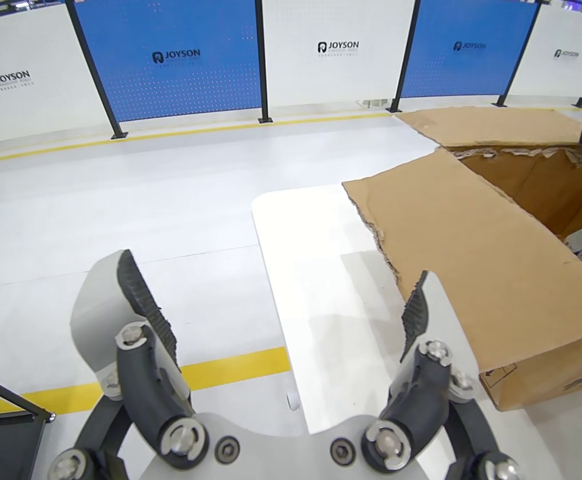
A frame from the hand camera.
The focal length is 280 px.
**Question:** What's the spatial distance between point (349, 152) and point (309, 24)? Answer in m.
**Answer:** approx 1.195 m

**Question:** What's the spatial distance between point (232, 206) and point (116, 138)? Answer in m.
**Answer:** approx 1.651 m

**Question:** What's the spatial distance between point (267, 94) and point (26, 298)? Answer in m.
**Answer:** approx 2.495 m

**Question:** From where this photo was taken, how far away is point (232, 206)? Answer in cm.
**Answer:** Looks like 172.0 cm.

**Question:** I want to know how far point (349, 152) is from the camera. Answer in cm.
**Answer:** It's about 232.0 cm away.

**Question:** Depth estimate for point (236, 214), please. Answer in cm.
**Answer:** 165.8 cm from the camera.

